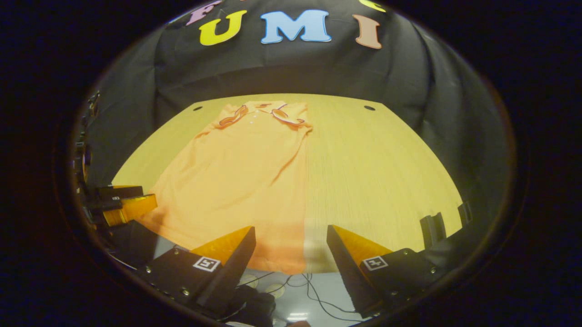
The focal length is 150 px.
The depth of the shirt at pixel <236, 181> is 0.254 m.
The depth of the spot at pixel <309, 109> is 0.496 m.
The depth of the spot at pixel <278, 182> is 0.255 m.
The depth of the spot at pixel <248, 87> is 0.654 m.
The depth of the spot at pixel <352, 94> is 0.636 m.
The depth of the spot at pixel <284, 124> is 0.396 m.
